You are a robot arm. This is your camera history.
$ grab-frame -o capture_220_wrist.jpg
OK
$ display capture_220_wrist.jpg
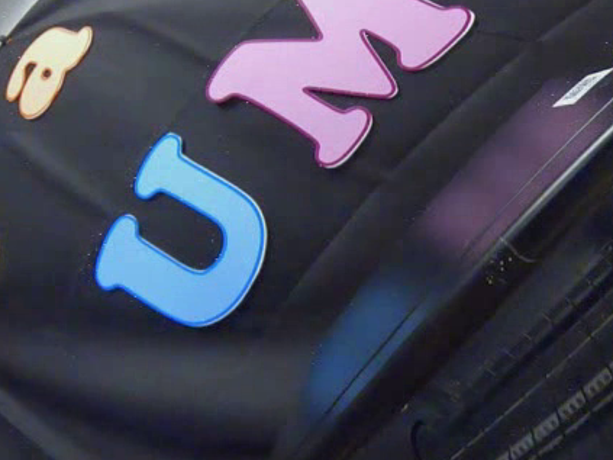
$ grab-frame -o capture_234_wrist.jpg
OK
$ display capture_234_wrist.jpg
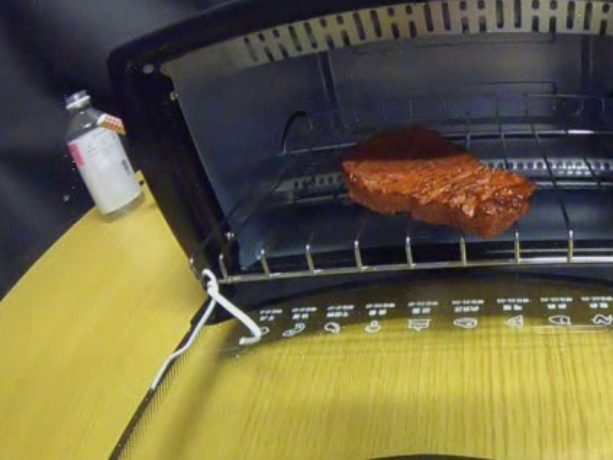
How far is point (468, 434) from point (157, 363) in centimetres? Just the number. 19.6
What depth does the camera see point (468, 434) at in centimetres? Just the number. 15.6
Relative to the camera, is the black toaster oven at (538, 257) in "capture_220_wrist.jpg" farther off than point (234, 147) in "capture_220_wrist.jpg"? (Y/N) N
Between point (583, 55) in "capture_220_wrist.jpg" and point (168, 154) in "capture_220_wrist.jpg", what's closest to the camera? point (583, 55) in "capture_220_wrist.jpg"
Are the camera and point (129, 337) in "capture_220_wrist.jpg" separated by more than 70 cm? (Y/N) Y
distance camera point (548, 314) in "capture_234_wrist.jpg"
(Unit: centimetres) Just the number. 20.3
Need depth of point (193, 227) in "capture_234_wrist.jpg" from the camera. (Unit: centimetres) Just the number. 25.0
